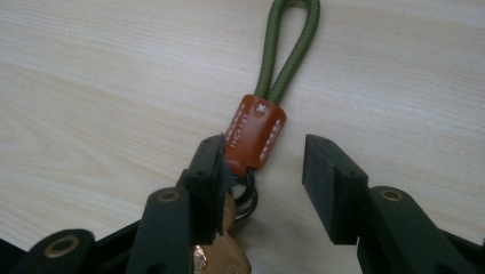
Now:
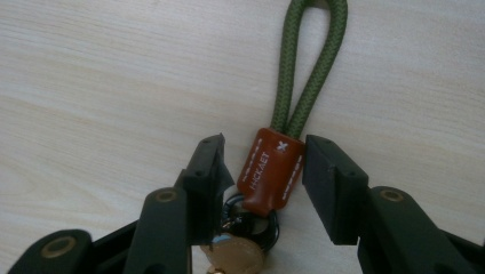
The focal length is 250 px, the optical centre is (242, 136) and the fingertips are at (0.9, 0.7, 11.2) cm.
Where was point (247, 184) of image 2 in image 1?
[229, 144]
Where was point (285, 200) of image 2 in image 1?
[263, 160]
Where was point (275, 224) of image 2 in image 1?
[252, 187]
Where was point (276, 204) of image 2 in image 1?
[253, 163]
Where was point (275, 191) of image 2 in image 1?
[253, 150]
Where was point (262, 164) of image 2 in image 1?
[242, 124]
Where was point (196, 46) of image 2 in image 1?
[194, 35]
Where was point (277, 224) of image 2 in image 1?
[254, 187]
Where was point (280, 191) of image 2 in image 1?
[258, 150]
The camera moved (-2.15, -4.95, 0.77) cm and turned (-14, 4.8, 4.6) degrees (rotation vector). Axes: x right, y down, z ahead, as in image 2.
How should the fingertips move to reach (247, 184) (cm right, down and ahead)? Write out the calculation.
Match in image 1: (229, 144)
Lens distortion: small
Without the rotation = (229, 144) rotated by (14, -4.8, -4.6) degrees = (205, 84)
Disparity in y = 84 − 184 = -100 px
Pixels from centre = 84 − 136 = -52 px
Depth = (focal length × move down − pixels from centre × move ahead) ÷ disparity = (250 × (-4.95) − (-52) × 0.77) ÷ (-100) = (-1237.5 − (-40.04)) ÷ (-100) = -1197.46 ÷ (-100) = 12.0 cm
Right of the camera = (x − centre x) × depth ÷ focal length = (247 − 242) × 12.0 ÷ 250 = 0.2 cm
Down from the camera = (y − centre y) × depth ÷ focal length = (184 − 136) × 12.0 ÷ 250 = 2.3 cm
Offset = (right, down, depth) − fingertips = (0.2, 2.3, 12.0) − (0.9, 0.7, 11.2) = (-0.7, 1.6, 0.8) cm
Between the fingers? no
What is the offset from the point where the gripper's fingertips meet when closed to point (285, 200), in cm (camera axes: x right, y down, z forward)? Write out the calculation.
Match in image 1: (263, 160)
Lens distortion: small
Without the rotation = (263, 160) rotated by (14, -4.8, -4.6) degrees = (241, 98)
Disparity in y = 98 − 200 = -102 px
Pixels from centre = 98 − 136 = -38 px
Depth = (focal length × move down − pixels from centre × move ahead) ÷ disparity = (250 × (-4.95) − (-38) × 0.77) ÷ (-102) = (-1237.5 − (-29.26)) ÷ (-102) = -1208.24 ÷ (-102) = 11.8 cm
Right of the camera = (x − centre x) × depth ÷ focal length = (285 − 242) × 11.8 ÷ 250 = 2.0 cm
Down from the camera = (y − centre y) × depth ÷ focal length = (200 − 136) × 11.8 ÷ 250 = 3.0 cm
Offset = (right, down, depth) − fingertips = (2.0, 3.0, 11.8) − (0.9, 0.7, 11.2) = (1.1, 2.3, 0.6) cm
Between the fingers? no
